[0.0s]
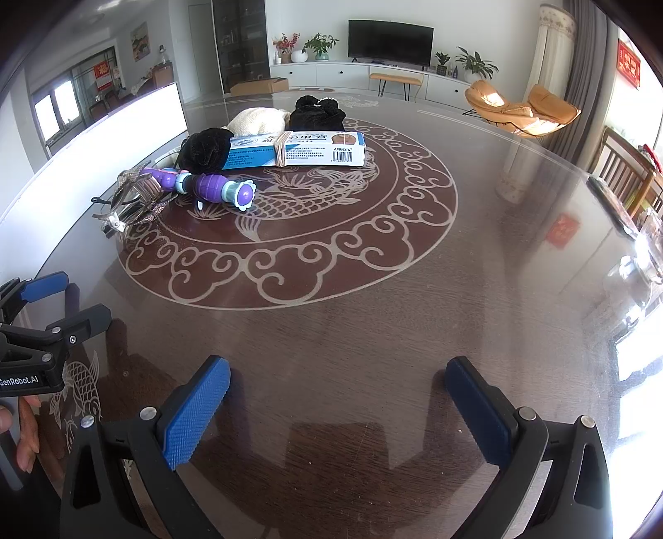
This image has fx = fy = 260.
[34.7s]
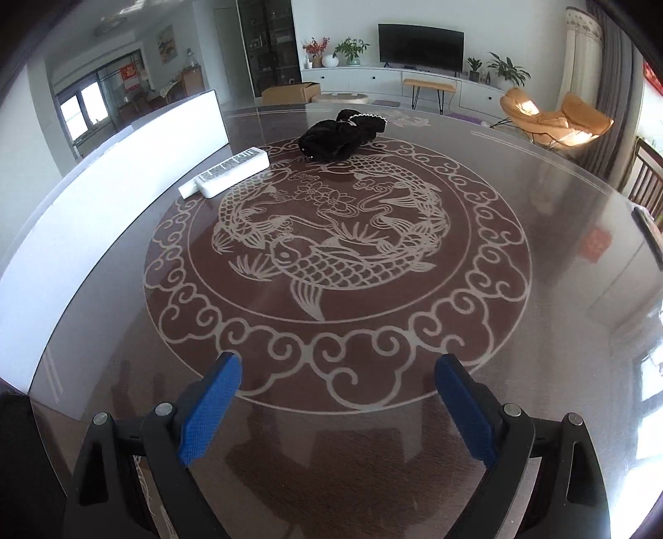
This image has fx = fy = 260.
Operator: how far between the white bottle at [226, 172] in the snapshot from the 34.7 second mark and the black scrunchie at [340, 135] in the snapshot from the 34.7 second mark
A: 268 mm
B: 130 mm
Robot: B
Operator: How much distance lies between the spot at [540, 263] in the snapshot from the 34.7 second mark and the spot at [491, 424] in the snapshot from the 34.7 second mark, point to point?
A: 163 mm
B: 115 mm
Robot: A
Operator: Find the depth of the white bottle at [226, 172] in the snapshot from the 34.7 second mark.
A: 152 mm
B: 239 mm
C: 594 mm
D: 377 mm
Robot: B
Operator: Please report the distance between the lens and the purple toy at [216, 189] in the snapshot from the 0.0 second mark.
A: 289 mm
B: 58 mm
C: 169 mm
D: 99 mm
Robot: C
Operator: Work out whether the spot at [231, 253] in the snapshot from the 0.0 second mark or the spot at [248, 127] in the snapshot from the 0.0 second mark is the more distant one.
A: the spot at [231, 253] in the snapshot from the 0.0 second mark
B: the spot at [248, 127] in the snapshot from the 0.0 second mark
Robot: B
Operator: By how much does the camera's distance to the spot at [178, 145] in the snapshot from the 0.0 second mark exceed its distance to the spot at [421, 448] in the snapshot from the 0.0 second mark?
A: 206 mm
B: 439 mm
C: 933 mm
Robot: A
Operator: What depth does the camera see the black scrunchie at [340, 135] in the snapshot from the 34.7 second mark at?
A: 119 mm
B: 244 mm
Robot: B
